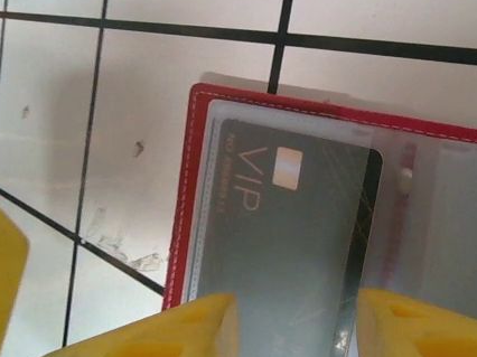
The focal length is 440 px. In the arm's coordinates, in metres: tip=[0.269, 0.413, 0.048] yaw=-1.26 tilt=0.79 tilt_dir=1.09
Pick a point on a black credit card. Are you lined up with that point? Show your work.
Black credit card: pixel (292, 197)
Where the gripper would land if lowered straight down: (356, 287)
Error right in the picture ≈ -0.017 m
Error up in the picture ≈ 0.023 m
Picture right, in the arm's axes = (cos(yaw), sin(yaw)) = (cos(-1.26), sin(-1.26)) = (0.306, -0.952)
Picture up, in the arm's axes = (-sin(yaw), cos(yaw)) = (0.952, 0.306)
Move = error right × picture right + error up × picture up = -0.017 × (0.306, -0.952) + 0.023 × (0.952, 0.306) = (0.017, 0.023) m
New position = tip + move = (0.269, 0.413) + (0.017, 0.023) = (0.286, 0.436) m
Length of the move = √(0.017² + 0.023²) = 0.029 m
Lined up (within 0.02 m)? 0.029 ≥ 0.02, so no
